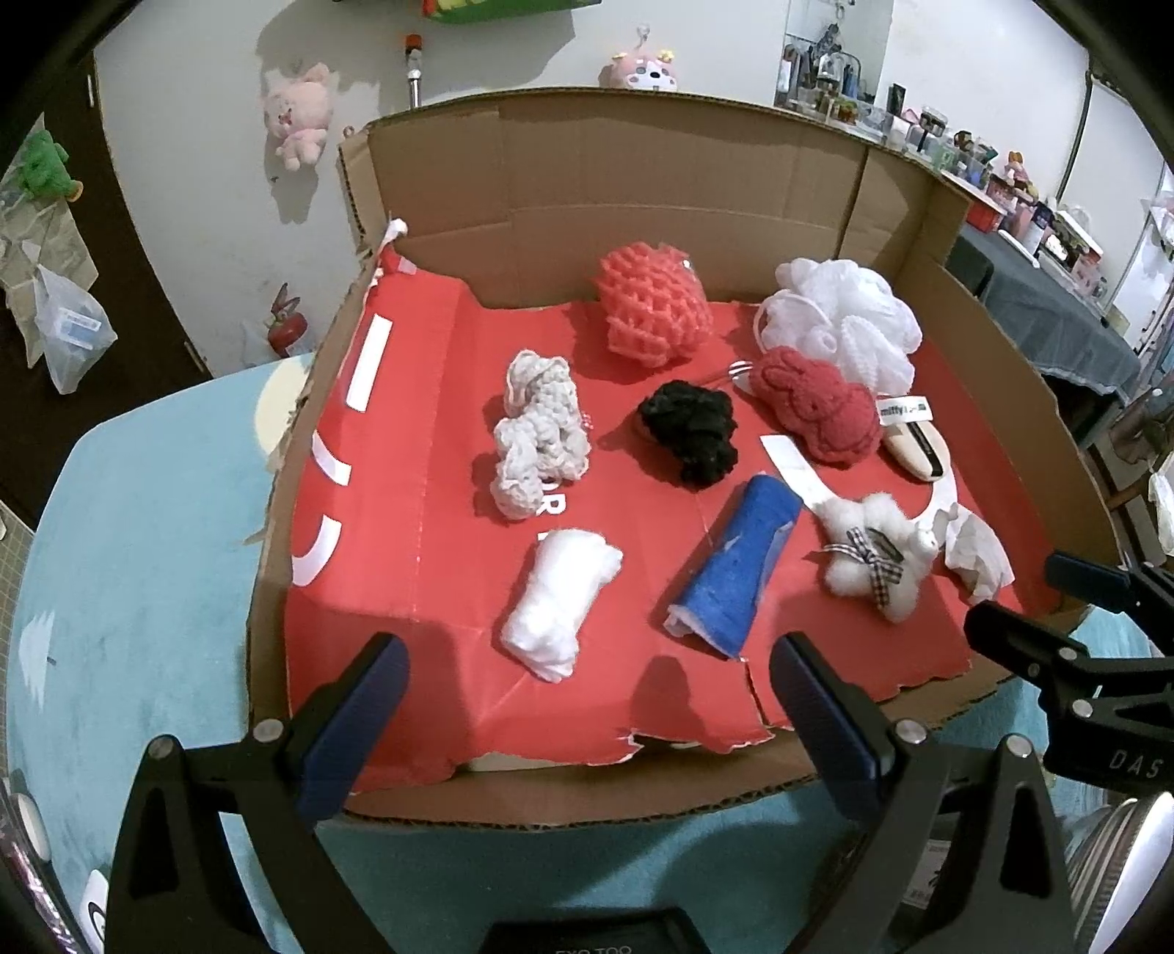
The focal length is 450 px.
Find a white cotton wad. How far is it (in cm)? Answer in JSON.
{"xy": [562, 602], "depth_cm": 14.0}
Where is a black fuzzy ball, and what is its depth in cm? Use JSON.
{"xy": [690, 430], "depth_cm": 16.5}
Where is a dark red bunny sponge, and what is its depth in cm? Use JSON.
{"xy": [819, 404], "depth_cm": 18.6}
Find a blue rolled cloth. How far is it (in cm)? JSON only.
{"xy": [742, 566], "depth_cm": 15.0}
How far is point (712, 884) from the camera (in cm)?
11.0
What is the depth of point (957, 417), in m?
0.211
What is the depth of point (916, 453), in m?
0.191
